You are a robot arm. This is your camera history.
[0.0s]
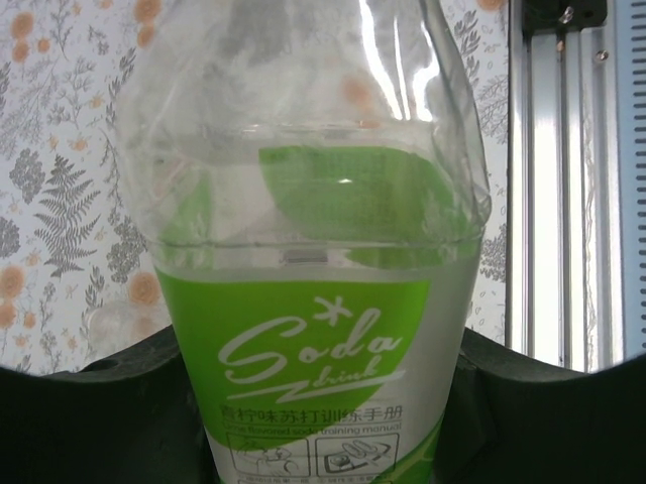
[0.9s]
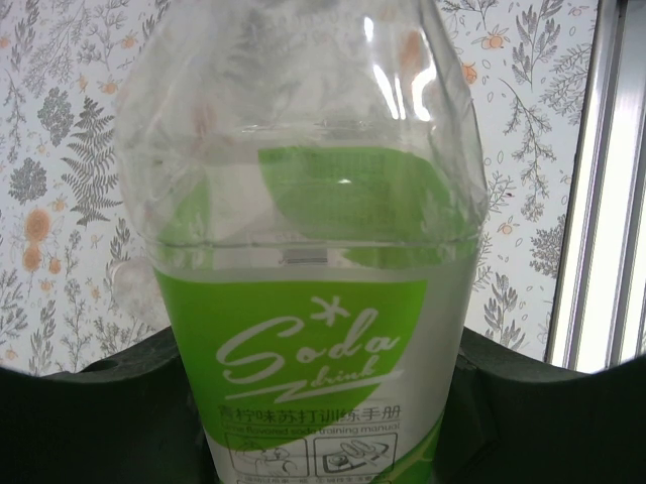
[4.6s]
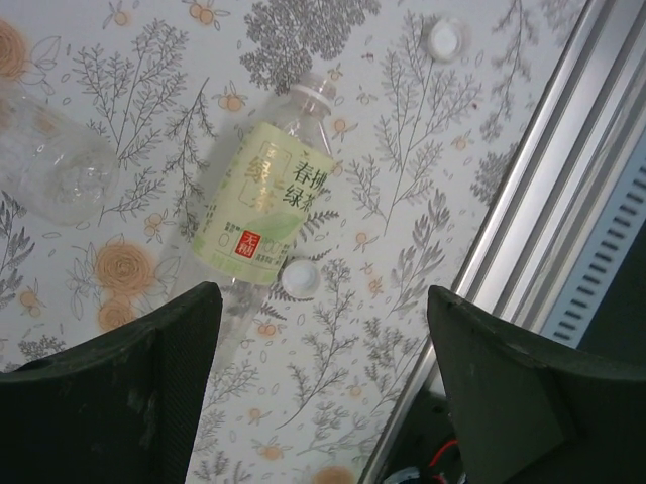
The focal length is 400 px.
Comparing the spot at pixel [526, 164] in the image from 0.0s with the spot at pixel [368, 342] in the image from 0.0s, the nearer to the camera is the spot at pixel [368, 342] in the image from 0.0s.
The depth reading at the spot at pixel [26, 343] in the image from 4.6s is 31cm.
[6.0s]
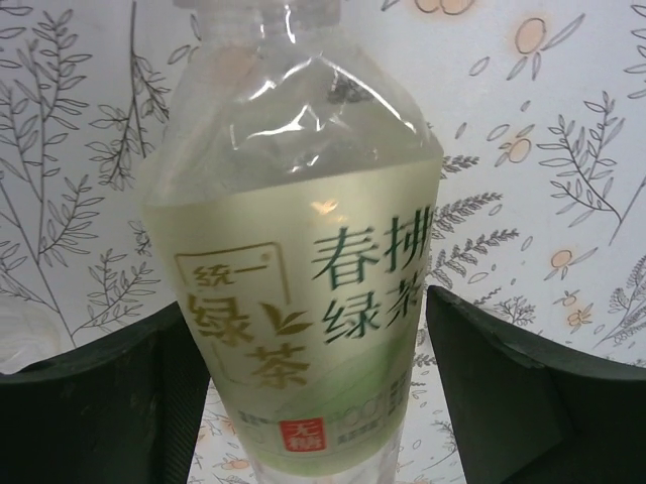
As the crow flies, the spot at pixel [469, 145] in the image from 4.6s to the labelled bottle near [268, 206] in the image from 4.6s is 17cm.
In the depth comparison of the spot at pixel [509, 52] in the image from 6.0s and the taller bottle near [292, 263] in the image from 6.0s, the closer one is the taller bottle near [292, 263] in the image from 6.0s.
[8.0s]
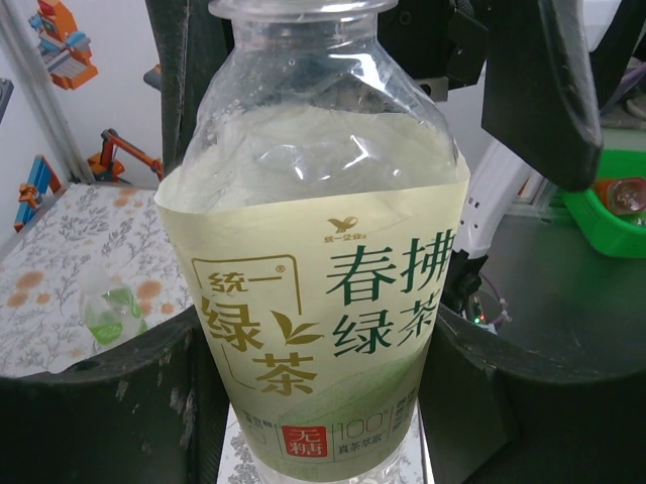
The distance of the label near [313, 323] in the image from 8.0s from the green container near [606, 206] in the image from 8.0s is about 85cm.
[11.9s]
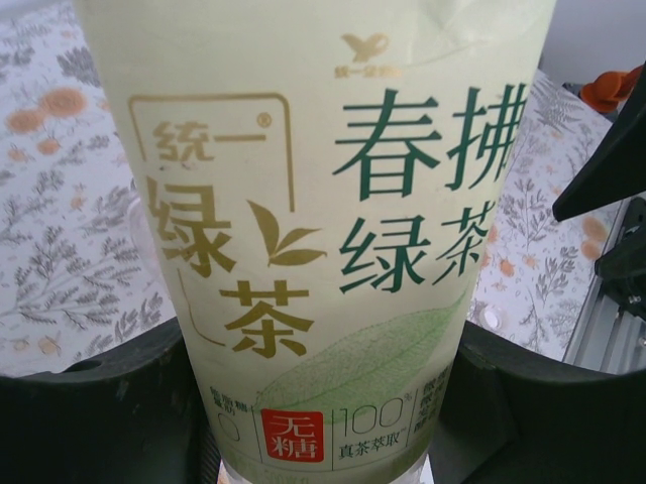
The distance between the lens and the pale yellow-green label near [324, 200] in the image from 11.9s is 6cm.
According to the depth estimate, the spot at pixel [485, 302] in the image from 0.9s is 34cm from the camera.
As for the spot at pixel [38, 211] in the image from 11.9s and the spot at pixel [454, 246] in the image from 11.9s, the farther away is the spot at pixel [38, 211] in the image from 11.9s.
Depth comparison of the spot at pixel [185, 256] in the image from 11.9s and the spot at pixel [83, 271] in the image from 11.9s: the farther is the spot at pixel [83, 271] in the image from 11.9s.
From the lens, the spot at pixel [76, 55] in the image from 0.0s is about 52cm away.
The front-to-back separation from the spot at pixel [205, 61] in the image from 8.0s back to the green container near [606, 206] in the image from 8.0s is 63cm.
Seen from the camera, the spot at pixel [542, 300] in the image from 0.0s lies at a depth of 35cm.
